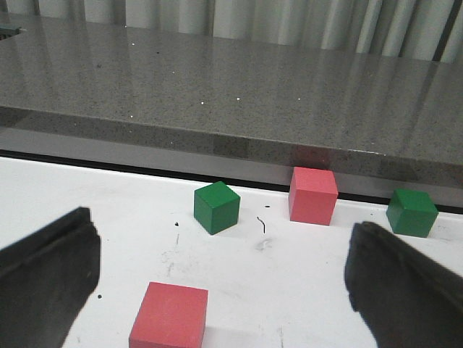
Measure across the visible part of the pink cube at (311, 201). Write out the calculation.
Actual size ≈ 8.2 cm
Opposite edges: (309, 223), (316, 169)
Size in the image = sqrt((316 - 309)^2 + (223 - 169)^2) = 54 px
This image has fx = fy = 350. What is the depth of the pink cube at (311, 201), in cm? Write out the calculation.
Depth = focal length * actual size / size in the image = 350 * 8.2 / 54 = 53.1 cm
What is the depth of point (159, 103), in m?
0.640
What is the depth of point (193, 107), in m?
0.637
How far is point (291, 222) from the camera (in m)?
0.537
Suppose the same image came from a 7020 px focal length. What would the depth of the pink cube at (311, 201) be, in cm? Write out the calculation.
Depth = focal length * actual size / size in the image = 7020 * 8.2 / 54 = 1066.0 cm
